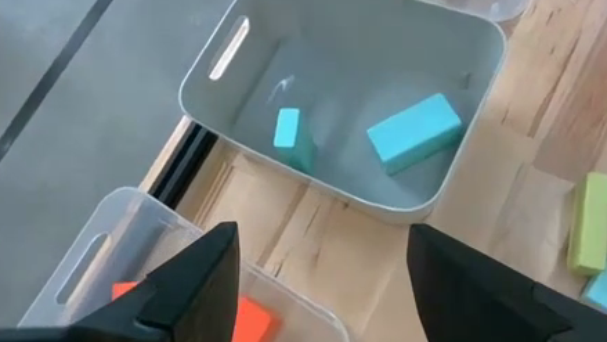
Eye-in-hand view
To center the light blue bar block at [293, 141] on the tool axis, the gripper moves 0.01 m left and 0.03 m down.
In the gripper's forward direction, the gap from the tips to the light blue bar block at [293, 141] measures 0.20 m.
